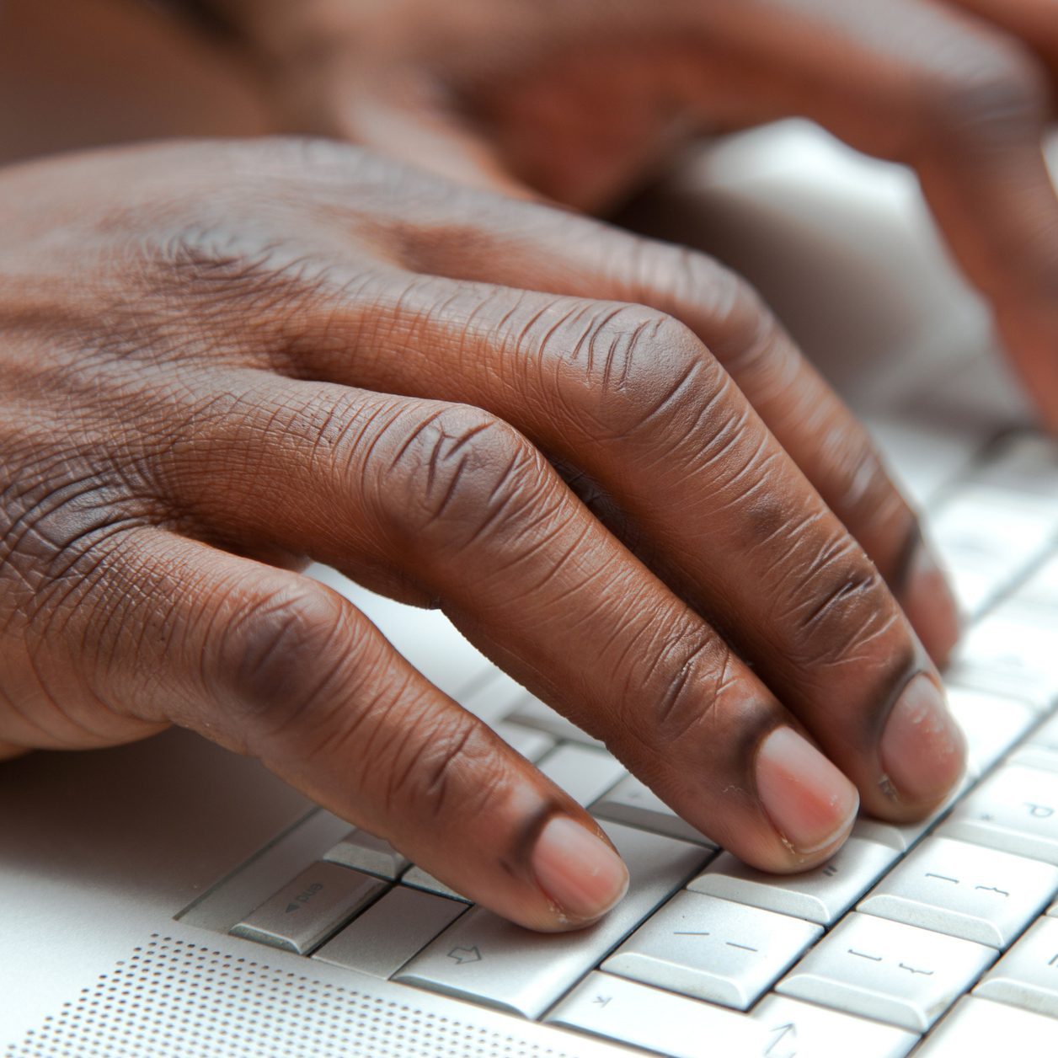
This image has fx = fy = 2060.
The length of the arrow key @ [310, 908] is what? 16 millimeters.
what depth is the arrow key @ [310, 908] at 217 millimeters.
